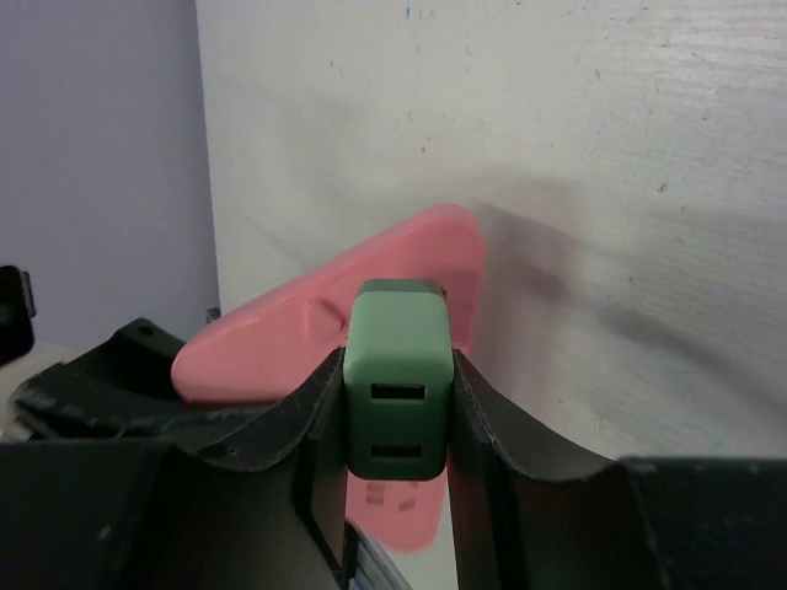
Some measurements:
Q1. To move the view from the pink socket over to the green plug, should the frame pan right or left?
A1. right

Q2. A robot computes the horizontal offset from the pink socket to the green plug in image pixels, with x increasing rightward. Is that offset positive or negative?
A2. positive

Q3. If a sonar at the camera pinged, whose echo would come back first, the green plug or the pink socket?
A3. the green plug

